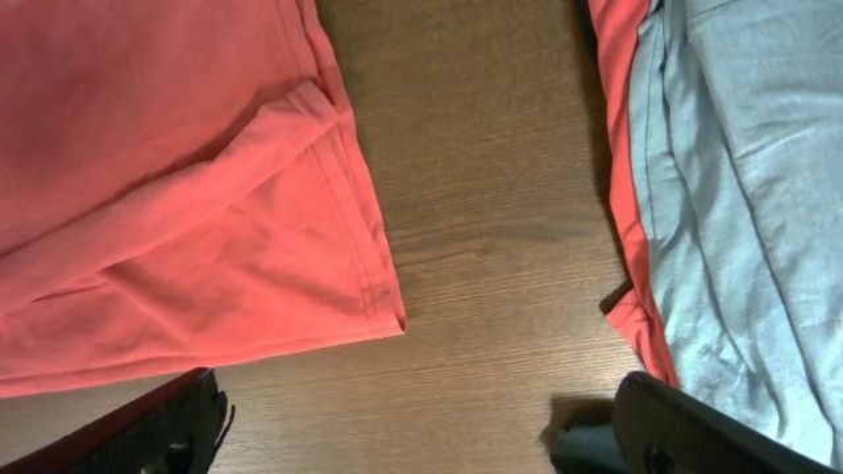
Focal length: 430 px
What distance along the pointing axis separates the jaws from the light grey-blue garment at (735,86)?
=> 14.0 centimetres.
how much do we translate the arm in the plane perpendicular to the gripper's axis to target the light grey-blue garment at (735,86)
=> Right 14.9 centimetres, up 5.3 centimetres.
